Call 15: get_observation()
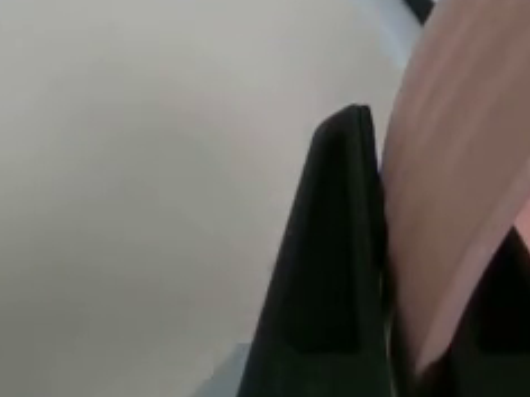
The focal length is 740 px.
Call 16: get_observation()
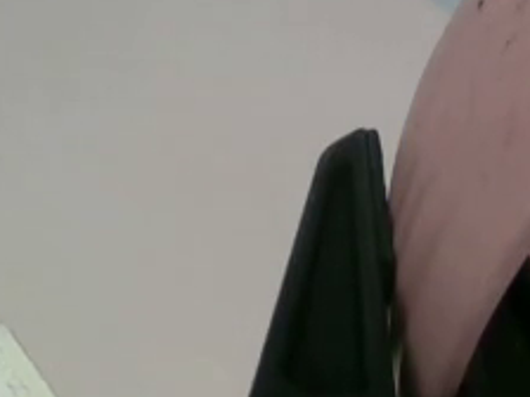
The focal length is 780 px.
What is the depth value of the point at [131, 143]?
About 54.7 cm from the camera.

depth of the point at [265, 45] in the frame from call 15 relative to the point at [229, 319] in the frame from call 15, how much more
Depth difference is 10.6 cm.

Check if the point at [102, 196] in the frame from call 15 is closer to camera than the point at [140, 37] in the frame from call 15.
Yes

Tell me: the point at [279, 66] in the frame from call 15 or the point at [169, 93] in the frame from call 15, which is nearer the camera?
It looks like the point at [169, 93] in the frame from call 15 is nearer.

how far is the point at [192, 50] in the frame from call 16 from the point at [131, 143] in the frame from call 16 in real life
Looks like 13.5 cm.

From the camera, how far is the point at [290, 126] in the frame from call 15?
I'd estimate 45.7 cm.

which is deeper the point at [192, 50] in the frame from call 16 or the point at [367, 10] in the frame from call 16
That would be the point at [367, 10] in the frame from call 16.

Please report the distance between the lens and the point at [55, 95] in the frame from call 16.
About 57.1 cm.

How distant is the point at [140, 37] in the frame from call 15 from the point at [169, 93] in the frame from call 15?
approx 3.6 cm

